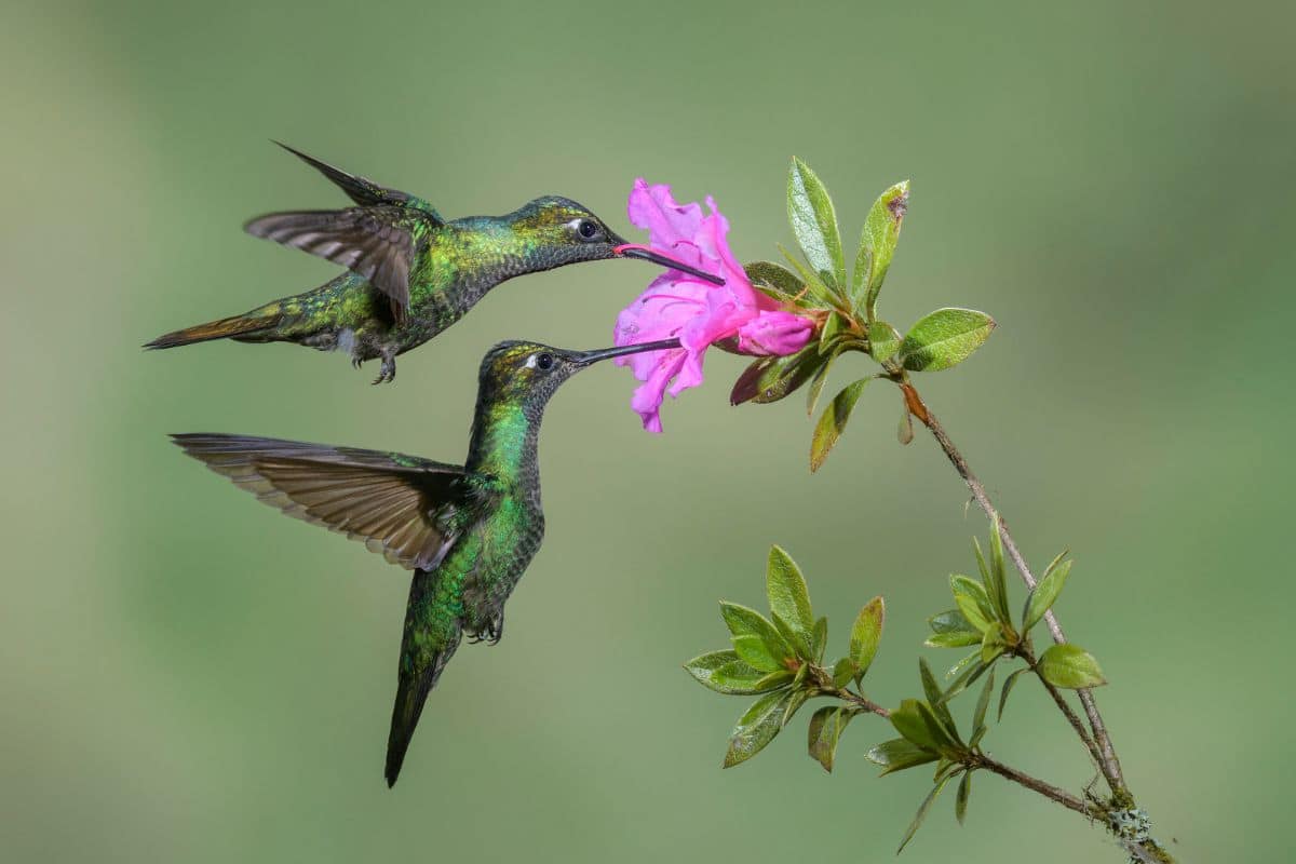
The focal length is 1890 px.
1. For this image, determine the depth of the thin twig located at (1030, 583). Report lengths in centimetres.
38.0 cm.
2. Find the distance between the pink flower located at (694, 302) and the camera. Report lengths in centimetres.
42.6 cm.
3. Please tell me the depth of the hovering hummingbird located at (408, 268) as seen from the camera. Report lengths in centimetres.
39.6 cm.
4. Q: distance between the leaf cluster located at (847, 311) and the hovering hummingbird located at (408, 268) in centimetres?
9.6 cm.
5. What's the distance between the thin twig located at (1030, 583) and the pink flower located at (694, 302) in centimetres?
10.0 cm.
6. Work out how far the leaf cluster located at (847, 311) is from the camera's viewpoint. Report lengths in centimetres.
41.3 cm.
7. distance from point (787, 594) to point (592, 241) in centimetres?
8.8 cm.
